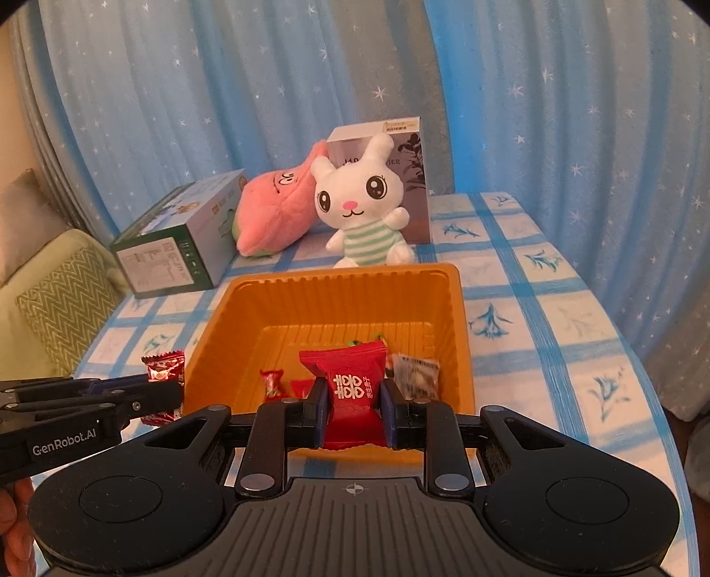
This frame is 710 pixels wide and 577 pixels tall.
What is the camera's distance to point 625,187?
0.462m

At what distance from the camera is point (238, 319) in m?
0.389

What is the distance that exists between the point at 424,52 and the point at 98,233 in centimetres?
143.5

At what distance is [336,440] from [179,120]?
90.9cm

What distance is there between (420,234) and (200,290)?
381 millimetres

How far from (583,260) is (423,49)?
568 millimetres

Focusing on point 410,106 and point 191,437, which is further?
point 410,106

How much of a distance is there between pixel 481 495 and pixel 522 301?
0.379 metres

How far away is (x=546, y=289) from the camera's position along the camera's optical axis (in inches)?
15.18

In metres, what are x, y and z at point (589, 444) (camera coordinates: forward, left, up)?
(0.232, -0.218, -0.127)

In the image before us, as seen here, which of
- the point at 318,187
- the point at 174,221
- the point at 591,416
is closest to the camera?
the point at 591,416

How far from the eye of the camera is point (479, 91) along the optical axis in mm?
519

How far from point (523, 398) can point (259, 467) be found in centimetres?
29.8

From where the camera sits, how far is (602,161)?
47.3 centimetres

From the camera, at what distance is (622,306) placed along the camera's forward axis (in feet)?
2.234

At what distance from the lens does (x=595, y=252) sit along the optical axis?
0.594 m

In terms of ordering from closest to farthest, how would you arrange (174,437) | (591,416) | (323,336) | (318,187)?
(174,437) → (591,416) → (323,336) → (318,187)

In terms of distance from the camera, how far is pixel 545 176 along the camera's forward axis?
0.560 meters

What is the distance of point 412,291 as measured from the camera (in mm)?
365

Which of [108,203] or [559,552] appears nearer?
[559,552]

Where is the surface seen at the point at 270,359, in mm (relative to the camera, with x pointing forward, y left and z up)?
(386, 100, -63)

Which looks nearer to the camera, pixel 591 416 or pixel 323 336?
pixel 591 416

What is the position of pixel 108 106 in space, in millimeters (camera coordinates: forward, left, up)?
(731, 831, 679)
